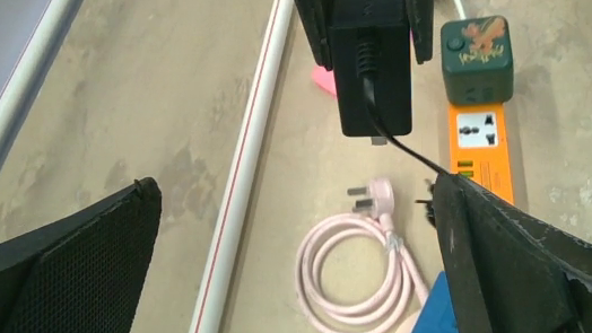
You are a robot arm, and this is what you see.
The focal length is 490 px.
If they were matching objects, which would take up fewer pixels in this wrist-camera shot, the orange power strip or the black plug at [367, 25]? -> the orange power strip
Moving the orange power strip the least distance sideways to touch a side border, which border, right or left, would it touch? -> right
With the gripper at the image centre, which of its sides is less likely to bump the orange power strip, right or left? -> left
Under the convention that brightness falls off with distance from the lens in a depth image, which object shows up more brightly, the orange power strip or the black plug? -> the black plug
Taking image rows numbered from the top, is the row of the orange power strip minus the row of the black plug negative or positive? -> positive
